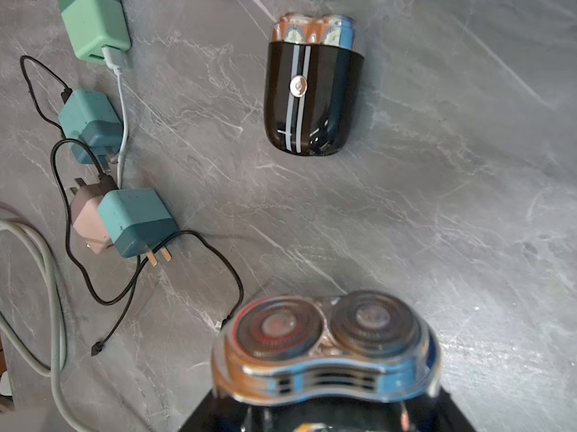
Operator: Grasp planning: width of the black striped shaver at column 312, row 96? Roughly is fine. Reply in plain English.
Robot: Looks like 5 cm.
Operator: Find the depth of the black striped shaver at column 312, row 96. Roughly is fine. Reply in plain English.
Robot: Around 17 cm.
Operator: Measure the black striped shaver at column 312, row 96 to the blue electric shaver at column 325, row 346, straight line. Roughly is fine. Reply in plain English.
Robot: ~13 cm
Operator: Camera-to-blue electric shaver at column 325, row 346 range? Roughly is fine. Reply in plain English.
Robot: Depth: 7 cm.
